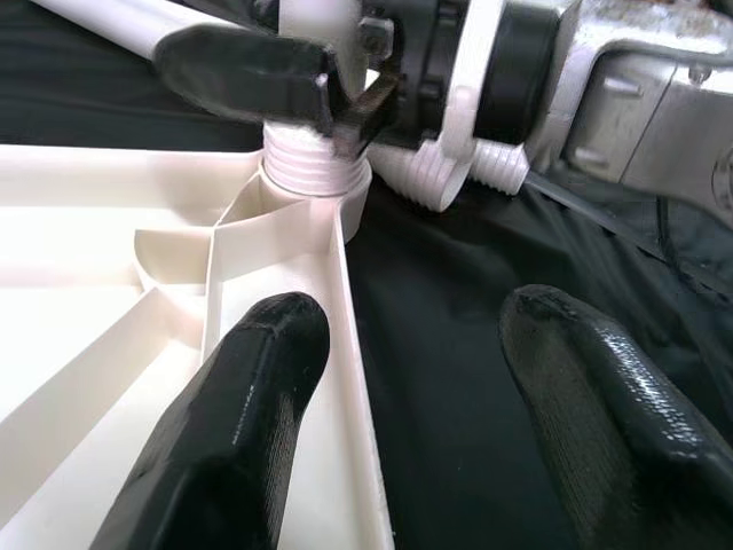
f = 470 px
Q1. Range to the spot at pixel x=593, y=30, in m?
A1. 0.136 meters

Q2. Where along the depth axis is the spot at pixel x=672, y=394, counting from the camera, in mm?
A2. 61 millimeters

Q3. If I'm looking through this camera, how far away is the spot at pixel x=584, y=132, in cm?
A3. 15.1 centimeters

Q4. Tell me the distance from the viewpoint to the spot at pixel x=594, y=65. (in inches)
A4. 5.5 inches

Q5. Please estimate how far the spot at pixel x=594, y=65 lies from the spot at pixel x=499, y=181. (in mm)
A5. 175 millimeters

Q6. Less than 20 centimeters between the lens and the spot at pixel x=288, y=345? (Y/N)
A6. Y

